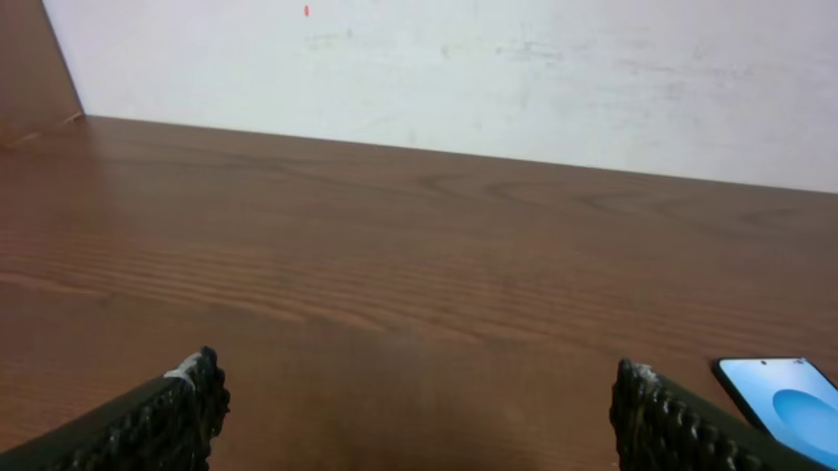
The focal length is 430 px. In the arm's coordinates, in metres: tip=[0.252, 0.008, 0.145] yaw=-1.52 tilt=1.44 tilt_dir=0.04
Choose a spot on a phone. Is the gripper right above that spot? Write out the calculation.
Phone: pixel (783, 394)
Going straight down, the gripper lands: below the image
Error right in the image: about 0.257 m
Error up in the image: about 0.120 m
Image right, in the arm's axes = (cos(yaw), sin(yaw)) = (cos(-1.52), sin(-1.52)) = (0.051, -0.999)
Image up, in the arm's axes = (-sin(yaw), cos(yaw)) = (0.999, 0.051)
Move = error right * image right + error up * image up = 0.257 * (0.051, -0.999) + 0.120 * (0.999, 0.051) = (0.133, -0.251) m
Goal = tip + move = (0.252, 0.008) + (0.133, -0.251) = (0.385, -0.243) m
Distance to move = sqrt(0.133^2 + (-0.251)^2) = 0.284 m
Lined up (within 0.02 m)? 0.284 >= 0.02, so no
